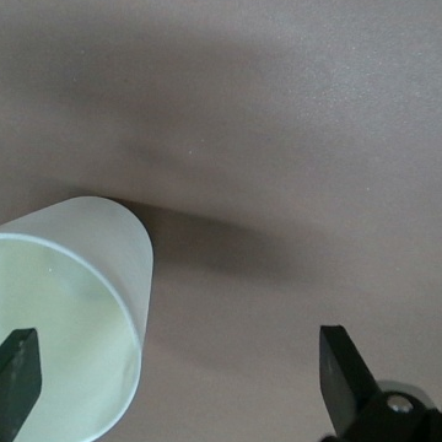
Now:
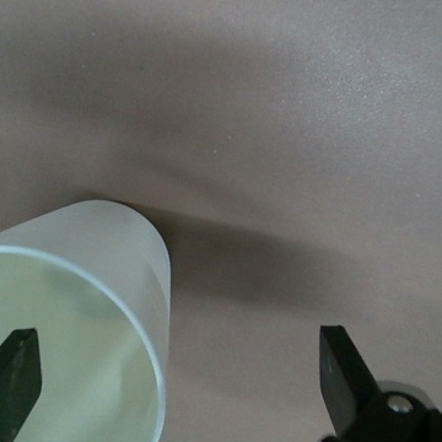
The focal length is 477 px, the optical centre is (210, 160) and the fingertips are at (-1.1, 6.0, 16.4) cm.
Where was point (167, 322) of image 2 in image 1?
[147, 304]
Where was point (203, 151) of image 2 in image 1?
[191, 141]
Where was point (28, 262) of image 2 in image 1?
[33, 248]
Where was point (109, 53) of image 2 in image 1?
[103, 52]
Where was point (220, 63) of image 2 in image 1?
[210, 59]
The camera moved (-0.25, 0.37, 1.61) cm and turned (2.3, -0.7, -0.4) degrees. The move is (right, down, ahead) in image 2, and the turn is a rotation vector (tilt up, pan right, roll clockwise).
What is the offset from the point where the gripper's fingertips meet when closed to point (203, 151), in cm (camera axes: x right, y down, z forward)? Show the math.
Match in image 1: (191, 141)
Lens distortion: small
With the camera's turn undone = (191, 141) rotated by (-2.3, 0.7, 0.4) degrees = (197, 160)
Disparity in y = 160 - 151 = 9 px, too small to triangulate
Estimated depth ≈ 18.5 cm
Right of the camera = (x - centre x) · depth / focal length = (203 - 210) · 18.5 / 477 = -0.3 cm
Down from the camera = (y - centre y) · depth / focal length = (151 - 160) · 18.5 / 477 = -0.3 cm
Offset = (right, down, depth) - fingertips = (-0.3, -0.3, 18.5) - (-1.1, 6.0, 16.4) = (0.8, -6.3, 2.1) cm
Between the fingers? no
